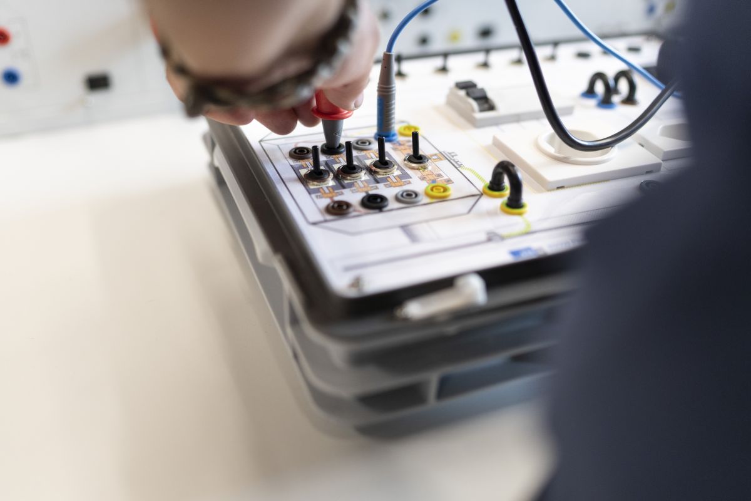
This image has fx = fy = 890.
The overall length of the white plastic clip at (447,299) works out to 4 cm.
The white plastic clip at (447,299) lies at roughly 42 cm from the camera.
